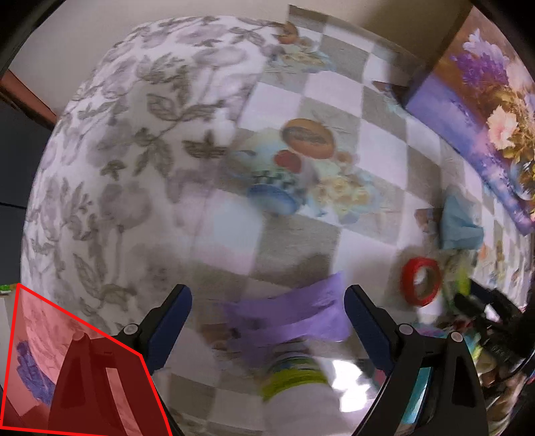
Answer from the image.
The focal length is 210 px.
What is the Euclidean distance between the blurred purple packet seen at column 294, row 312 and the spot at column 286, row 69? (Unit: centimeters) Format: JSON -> {"answer_cm": 24.5}
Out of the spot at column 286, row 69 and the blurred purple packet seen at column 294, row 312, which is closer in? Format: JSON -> {"answer": "blurred purple packet seen at column 294, row 312"}
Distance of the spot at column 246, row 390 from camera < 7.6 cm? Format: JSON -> {"answer": false}
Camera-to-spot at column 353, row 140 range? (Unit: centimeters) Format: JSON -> {"answer_cm": 17.9}
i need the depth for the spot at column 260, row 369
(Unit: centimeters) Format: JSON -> {"answer_cm": 16.0}
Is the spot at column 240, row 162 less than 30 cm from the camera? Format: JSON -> {"answer": true}
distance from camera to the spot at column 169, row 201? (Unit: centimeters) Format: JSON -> {"answer_cm": 16.4}
